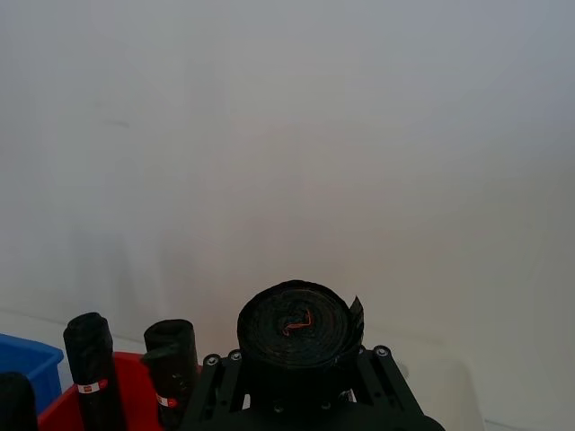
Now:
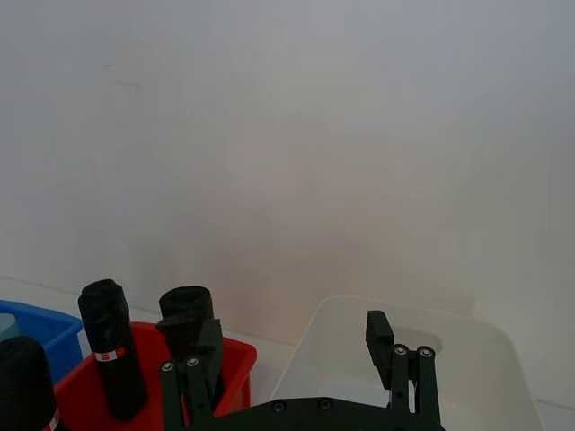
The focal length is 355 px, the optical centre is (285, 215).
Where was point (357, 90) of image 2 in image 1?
[330, 139]
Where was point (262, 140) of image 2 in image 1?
[244, 180]
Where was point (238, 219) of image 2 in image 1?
[220, 252]
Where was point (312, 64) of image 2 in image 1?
[290, 115]
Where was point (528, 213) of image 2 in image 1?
[482, 253]
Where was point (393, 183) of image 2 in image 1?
[363, 223]
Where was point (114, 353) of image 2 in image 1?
[97, 385]
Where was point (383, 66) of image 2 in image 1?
[353, 120]
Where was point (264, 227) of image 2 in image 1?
[245, 260]
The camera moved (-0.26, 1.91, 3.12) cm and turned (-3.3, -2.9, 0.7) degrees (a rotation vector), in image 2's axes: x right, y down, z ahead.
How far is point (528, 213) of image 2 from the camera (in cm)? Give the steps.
In image 1: (482, 253)
Lens distortion: small
Without the rotation = (482, 253) rotated by (3.3, 2.9, -0.7) degrees = (506, 231)
Parallax in x = 506 - 528 = -22 px
Pixels from centre = 506 - 285 = 221 px
Depth = (focal length · move right - pixels from centre · move ahead) / parallax = (355 · (-0.26) - 221 · 3.12) / (-22) = (-92.3 - 689.52) / (-22) = -781.82 / (-22) = 35.5 cm
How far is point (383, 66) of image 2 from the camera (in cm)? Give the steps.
In image 1: (353, 120)
Lens distortion: small
Without the rotation = (353, 120) rotated by (3.3, 2.9, -0.7) degrees = (372, 96)
Parallax in y = 96 - 66 = 30 px
Pixels from centre = 96 - 215 = -119 px
Depth = (focal length · move down - pixels from centre · move ahead) / parallax = (355 · 1.91 - (-119) · 3.12) / 30 = (678.05 - (-371.28)) / 30 = 1049.33 / 30 = 35.0 cm
